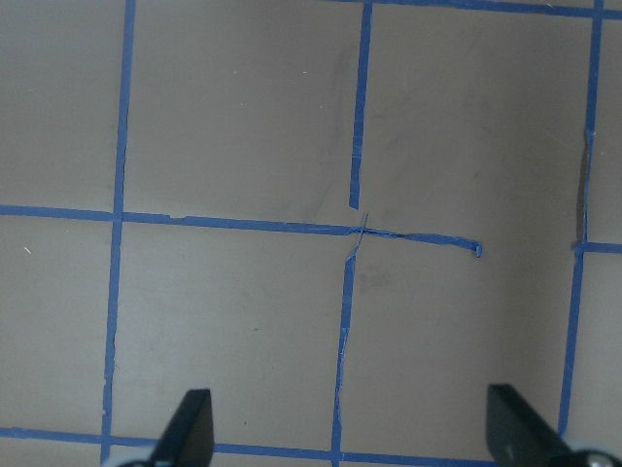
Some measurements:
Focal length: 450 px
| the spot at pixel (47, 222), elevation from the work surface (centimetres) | 0.0 |
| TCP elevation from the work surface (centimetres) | 30.3 |
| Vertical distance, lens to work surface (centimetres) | 46.1 |
